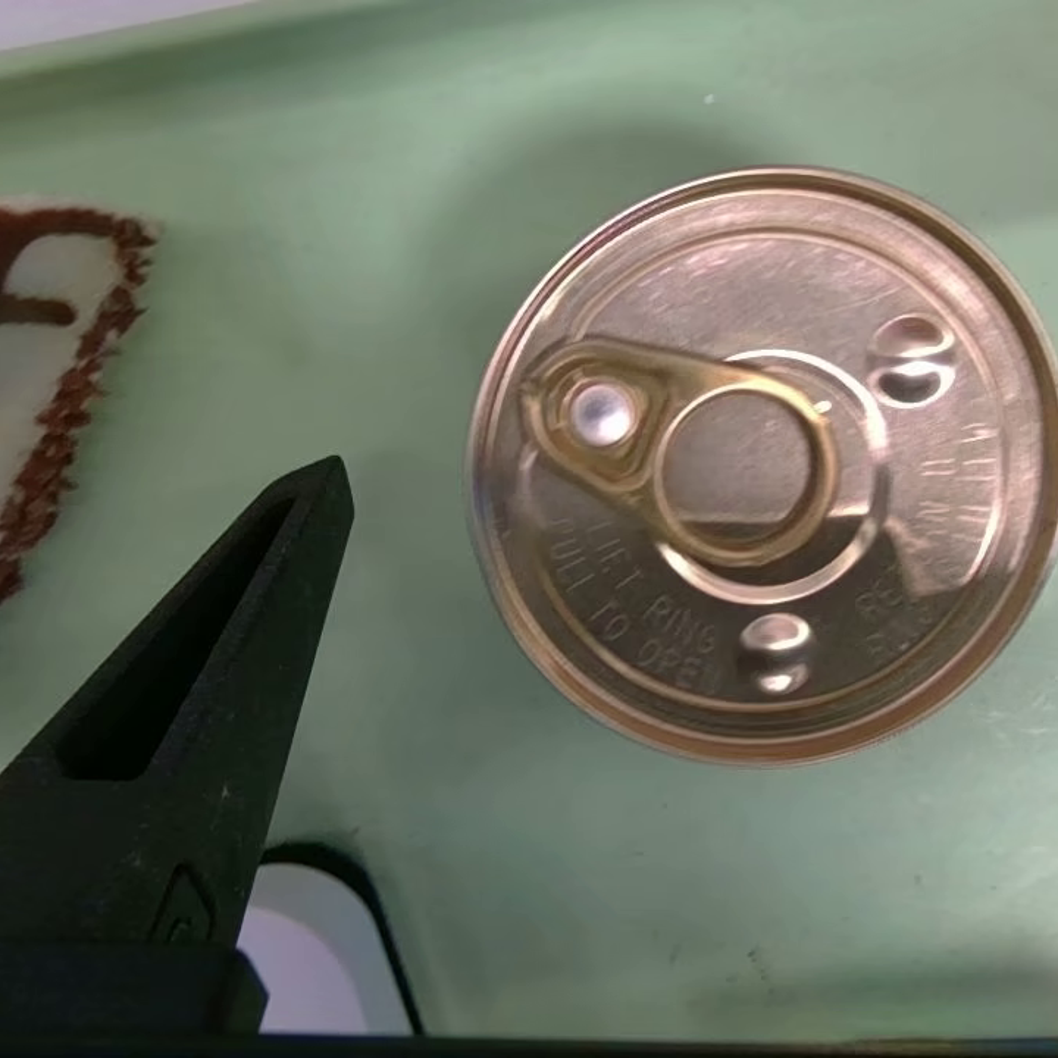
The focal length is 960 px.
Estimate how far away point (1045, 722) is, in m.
0.151
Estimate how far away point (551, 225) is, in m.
0.134
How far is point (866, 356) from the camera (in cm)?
10.4
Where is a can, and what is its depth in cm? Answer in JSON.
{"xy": [773, 428], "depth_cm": 10.6}
